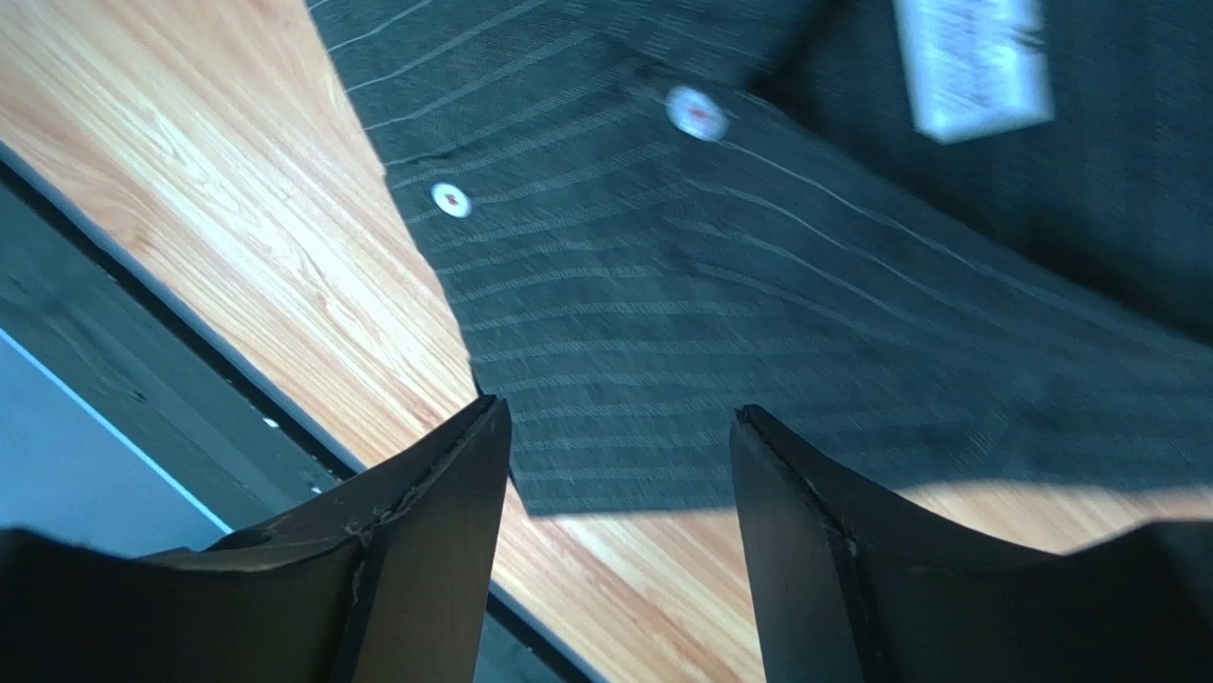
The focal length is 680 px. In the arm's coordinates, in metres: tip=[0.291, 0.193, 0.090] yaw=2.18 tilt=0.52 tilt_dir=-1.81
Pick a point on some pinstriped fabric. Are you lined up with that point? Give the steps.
Pinstriped fabric: pixel (687, 277)
Going straight down, the gripper lands at: (688, 309)
Error right in the image ≈ 0.000 m
Error up in the image ≈ 0.010 m
Image right, in the arm's axes = (cos(yaw), sin(yaw)) = (cos(2.18), sin(2.18)) = (-0.572, 0.820)
Image up, in the arm's axes = (-sin(yaw), cos(yaw)) = (-0.820, -0.572)
Move = error right × image right + error up × image up = 0.000 × (-0.572, 0.820) + 0.010 × (-0.820, -0.572) = (-0.008, -0.006) m
New position = tip + move = (0.291, 0.193) + (-0.008, -0.006) = (0.283, 0.187) m
Distance to move = √((-0.008)² + (-0.006)²) = 0.010 m
Lined up (within 0.02 m)? 0.010 < 0.02, so yes
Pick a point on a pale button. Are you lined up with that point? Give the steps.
Pale button: pixel (696, 116)
Going straight down, the gripper lands at: (688, 309)
Error right in the image ≈ 0.004 m
Error up in the image ≈ 0.056 m
Image right, in the arm's axes = (cos(yaw), sin(yaw)) = (cos(2.18), sin(2.18)) = (-0.572, 0.820)
Image up, in the arm's axes = (-sin(yaw), cos(yaw)) = (-0.820, -0.572)
Move = error right × image right + error up × image up = 0.004 × (-0.572, 0.820) + 0.056 × (-0.820, -0.572) = (-0.048, -0.029) m
New position = tip + move = (0.291, 0.193) + (-0.048, -0.029) = (0.243, 0.164) m
Distance to move = √((-0.048)² + (-0.029)²) = 0.056 m
Lined up (within 0.02 m)? 0.056 ≥ 0.02, so no
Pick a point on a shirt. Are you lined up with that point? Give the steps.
Shirt: pixel (995, 305)
Going straight down, the gripper lands at: (688, 309)
Error right in the image ≈ 0.074 m
Error up in the image ≈ 0.019 m
Image right, in the arm's axes = (cos(yaw), sin(yaw)) = (cos(2.18), sin(2.18)) = (-0.572, 0.820)
Image up, in the arm's axes = (-sin(yaw), cos(yaw)) = (-0.820, -0.572)
Move = error right × image right + error up × image up = 0.074 × (-0.572, 0.820) + 0.019 × (-0.820, -0.572) = (-0.058, 0.050) m
New position = tip + move = (0.291, 0.193) + (-0.058, 0.050) = (0.233, 0.243) m
Distance to move = √((-0.058)² + 0.050²) = 0.077 m
Lined up (within 0.02 m)? 0.077 ≥ 0.02, so no
